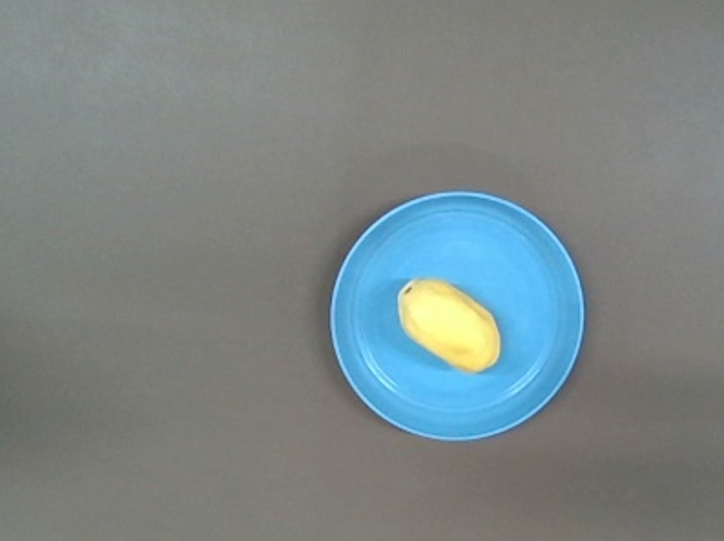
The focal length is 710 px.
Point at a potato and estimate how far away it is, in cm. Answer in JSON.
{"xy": [453, 323], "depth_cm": 51.6}
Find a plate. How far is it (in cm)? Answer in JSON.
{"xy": [542, 265], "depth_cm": 55.9}
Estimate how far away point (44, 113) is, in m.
0.525
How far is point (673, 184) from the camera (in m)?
0.566
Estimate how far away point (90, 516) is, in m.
0.595
